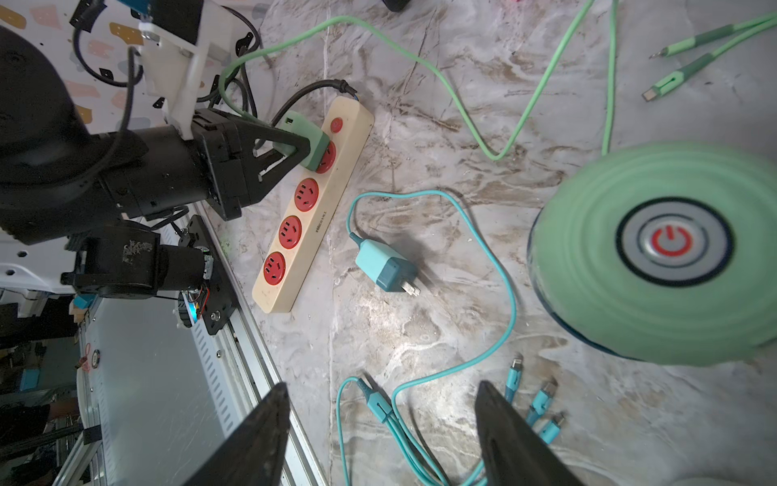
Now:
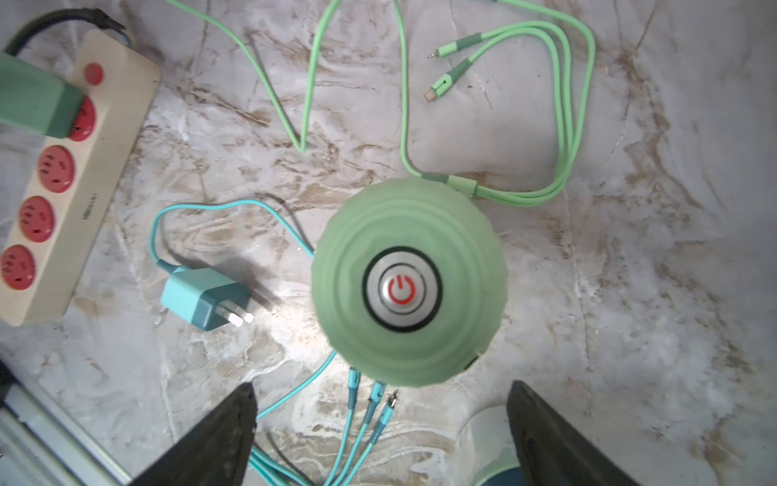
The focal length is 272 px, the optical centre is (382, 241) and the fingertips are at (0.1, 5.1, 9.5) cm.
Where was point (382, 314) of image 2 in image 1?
[643, 266]
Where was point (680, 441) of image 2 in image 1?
out of view
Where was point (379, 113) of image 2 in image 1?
[578, 116]
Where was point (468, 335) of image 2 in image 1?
[771, 304]
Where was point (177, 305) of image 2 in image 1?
[367, 265]
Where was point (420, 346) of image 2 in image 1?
[697, 305]
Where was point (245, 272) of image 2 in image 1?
[416, 254]
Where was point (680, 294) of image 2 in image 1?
out of view
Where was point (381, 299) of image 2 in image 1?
[642, 250]
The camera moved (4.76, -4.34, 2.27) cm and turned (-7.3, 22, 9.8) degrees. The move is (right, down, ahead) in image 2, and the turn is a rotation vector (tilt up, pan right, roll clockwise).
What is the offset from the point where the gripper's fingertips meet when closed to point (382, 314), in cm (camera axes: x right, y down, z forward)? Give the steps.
Same point in image 1: (643, 266)
Lens distortion: small
With the camera's turn undone = (643, 266) rotated by (7.3, -22, -9.8) degrees = (490, 202)
Disparity in y = 202 − 314 = -112 px
Pixels from centre = 202 − 241 = -39 px
Depth = (focal length × move down − pixels from centre × move ahead) ÷ disparity = (272 × (-4.34) − (-39) × 2.27) ÷ (-112) = (-1180.48 − (-88.53)) ÷ (-112) = -1091.95 ÷ (-112) = 9.7 cm
Right of the camera ≈ 0.0 cm
Down from the camera ≈ 2.4 cm
Offset = (right, down, depth) − fingertips = (0.0, 2.4, 9.7) − (0.1, 5.1, 9.5) = (-0.1, -2.7, 0.2) cm
Would closing now pinch that exact spot? no
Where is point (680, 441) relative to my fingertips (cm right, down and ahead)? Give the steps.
Same point in image 1: out of view, so can't triangulate
Estimated depth ≈ 18.5 cm
Right of the camera ≈ 20.3 cm
Down from the camera ≈ 12.7 cm
Offset = (right, down, depth) − fingertips = (20.3, 12.7, 18.5) − (0.1, 5.1, 9.5) = (20.2, 7.6, 9.0) cm
Would closing now pinch that exact spot? no
